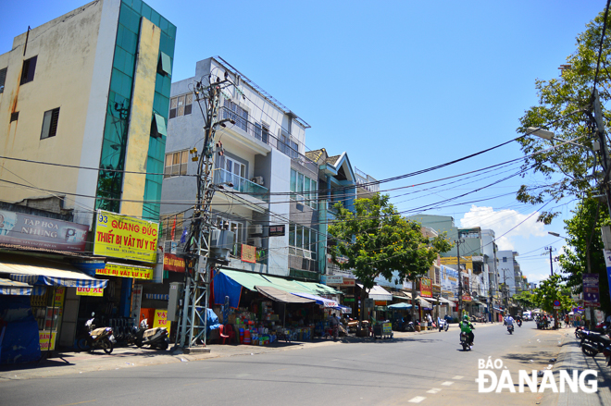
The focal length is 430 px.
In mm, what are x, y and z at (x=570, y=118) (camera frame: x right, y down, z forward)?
(10131, -3218, 16250)

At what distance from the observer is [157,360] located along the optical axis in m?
13.3

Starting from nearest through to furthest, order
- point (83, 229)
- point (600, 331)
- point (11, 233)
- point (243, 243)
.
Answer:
point (11, 233), point (83, 229), point (600, 331), point (243, 243)

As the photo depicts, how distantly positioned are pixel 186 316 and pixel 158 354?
4.93ft

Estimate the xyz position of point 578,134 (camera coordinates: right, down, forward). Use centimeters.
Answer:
(1028, -258, 1605)

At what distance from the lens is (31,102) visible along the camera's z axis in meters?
19.5

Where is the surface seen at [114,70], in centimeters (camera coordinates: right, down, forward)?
(-786, -545, 1750)

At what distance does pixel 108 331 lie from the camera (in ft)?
46.3

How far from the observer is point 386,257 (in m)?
26.2

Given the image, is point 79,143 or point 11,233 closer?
point 11,233

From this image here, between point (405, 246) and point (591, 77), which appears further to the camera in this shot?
point (405, 246)

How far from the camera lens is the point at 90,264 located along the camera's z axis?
14.4 m

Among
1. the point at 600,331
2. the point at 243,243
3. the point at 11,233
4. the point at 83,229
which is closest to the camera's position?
the point at 11,233

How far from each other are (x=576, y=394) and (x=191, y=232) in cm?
1250

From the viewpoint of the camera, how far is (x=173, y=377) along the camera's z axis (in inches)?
396

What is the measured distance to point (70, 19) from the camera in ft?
62.9

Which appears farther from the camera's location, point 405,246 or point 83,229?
point 405,246

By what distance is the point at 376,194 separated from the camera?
1131 inches

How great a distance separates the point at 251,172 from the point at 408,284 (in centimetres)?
2648

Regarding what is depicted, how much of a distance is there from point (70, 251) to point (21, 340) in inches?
155

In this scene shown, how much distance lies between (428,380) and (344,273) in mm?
22325

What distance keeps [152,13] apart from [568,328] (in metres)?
58.4

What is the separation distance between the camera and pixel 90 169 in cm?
1659
